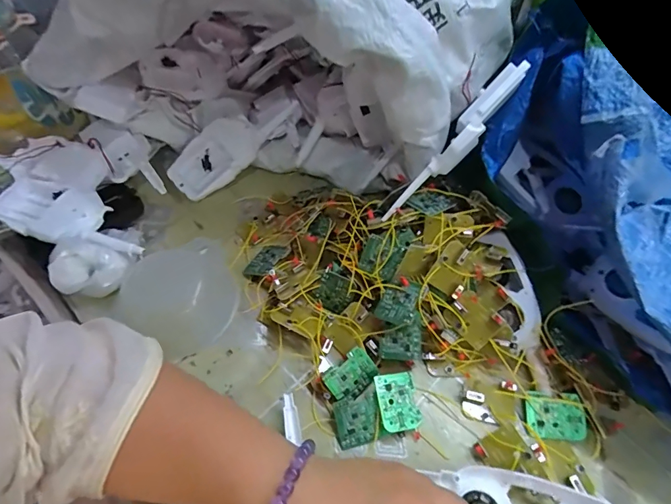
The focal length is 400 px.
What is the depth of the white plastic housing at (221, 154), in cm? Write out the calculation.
Edges: (181, 192), (250, 123)
True size ≈ 11.2 cm
Apparent size = √((250 − 181)² + (192 − 123)²) = 98 px
Depth = focal length × true size ÷ apparent size = 400 × 11.2 ÷ 98 = 45.7 cm
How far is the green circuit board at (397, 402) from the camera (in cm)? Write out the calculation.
Edges: (393, 373), (404, 431)
True size ≈ 4.7 cm
Apparent size = √((404 − 393)² + (431 − 373)²) = 59 px
Depth = focal length × true size ÷ apparent size = 400 × 4.7 ÷ 59 = 31.9 cm
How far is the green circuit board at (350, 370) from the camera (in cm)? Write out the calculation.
Edges: (330, 394), (372, 359)
True size ≈ 4.4 cm
Apparent size = √((372 − 330)² + (394 − 359)²) = 55 px
Depth = focal length × true size ÷ apparent size = 400 × 4.4 ÷ 55 = 32.0 cm
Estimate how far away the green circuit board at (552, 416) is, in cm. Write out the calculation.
Edges: (525, 416), (586, 416)
True size ≈ 4.8 cm
Apparent size = 586 − 525 = 61 px
Depth = focal length × true size ÷ apparent size = 400 × 4.8 ÷ 61 = 31.5 cm
